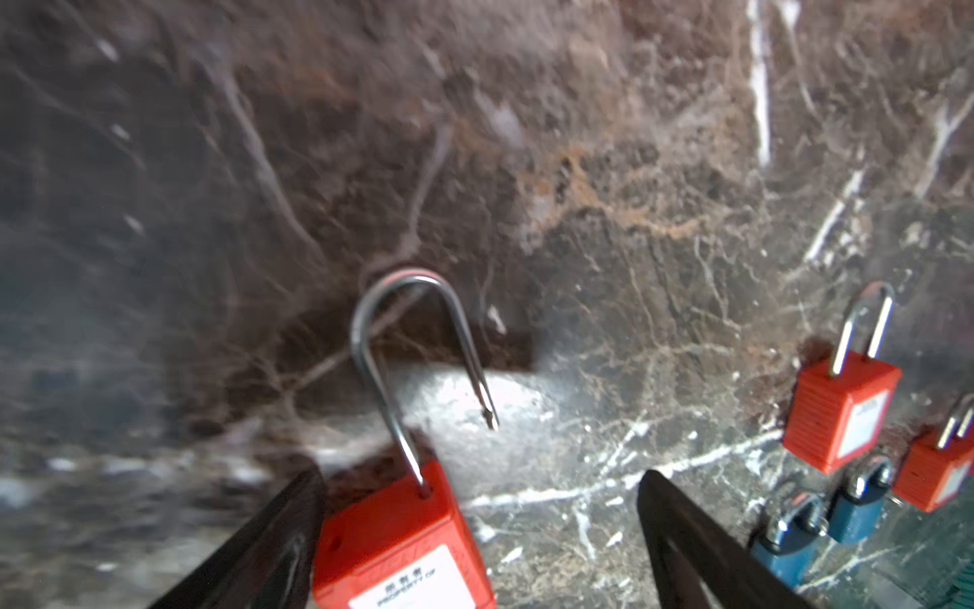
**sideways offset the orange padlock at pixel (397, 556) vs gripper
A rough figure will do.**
Should be 2 centimeters to the left.

